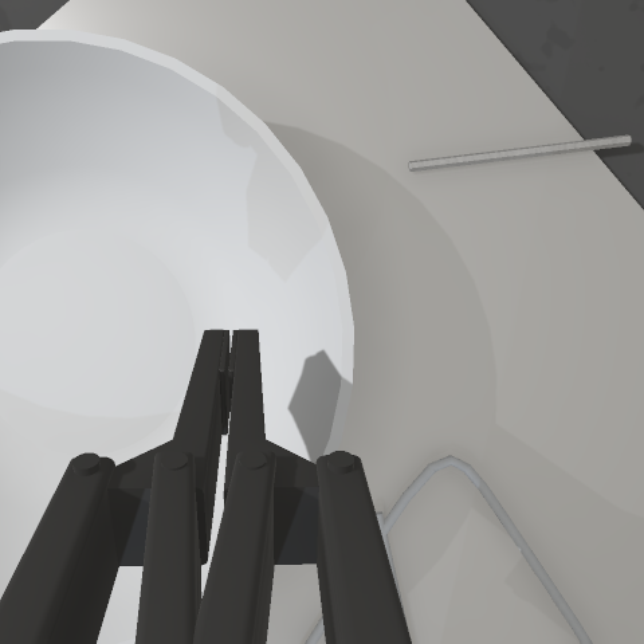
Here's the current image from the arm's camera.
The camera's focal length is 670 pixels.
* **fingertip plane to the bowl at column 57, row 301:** 4.7 centimetres
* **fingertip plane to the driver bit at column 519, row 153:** 5.8 centimetres
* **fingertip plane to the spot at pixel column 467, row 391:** 3.0 centimetres
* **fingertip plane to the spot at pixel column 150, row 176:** 5.5 centimetres
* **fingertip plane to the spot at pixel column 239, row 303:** 3.9 centimetres
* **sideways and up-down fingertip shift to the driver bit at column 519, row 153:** 8.7 centimetres right; 4.0 centimetres up
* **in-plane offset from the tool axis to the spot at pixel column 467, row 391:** 7.1 centimetres right; 2.8 centimetres down
